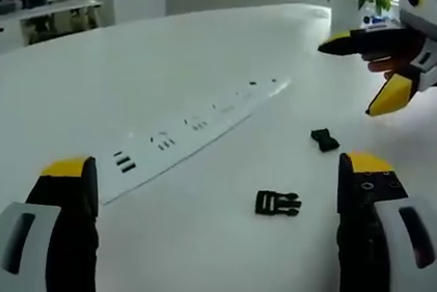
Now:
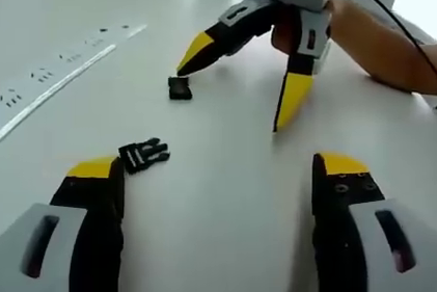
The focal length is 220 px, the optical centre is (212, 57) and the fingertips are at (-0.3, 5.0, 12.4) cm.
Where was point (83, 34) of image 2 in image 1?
[231, 86]
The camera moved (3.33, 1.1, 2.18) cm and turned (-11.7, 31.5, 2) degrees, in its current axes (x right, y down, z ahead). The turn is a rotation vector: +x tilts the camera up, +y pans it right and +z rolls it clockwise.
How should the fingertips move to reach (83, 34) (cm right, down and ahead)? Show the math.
In image 1: (231, 86)
Lens distortion: too large to triangulate
Estimated depth ≈ 25.2 cm
Right of the camera ≈ -16.9 cm
Down from the camera ≈ -2.9 cm
From the fingertips = (right, down, depth) − fingertips = (-16.9, -2.9, 25.2) − (-0.3, 5.0, 12.4) = (-16.6, -7.9, 12.8) cm
Would closing now pinch that exact spot? no
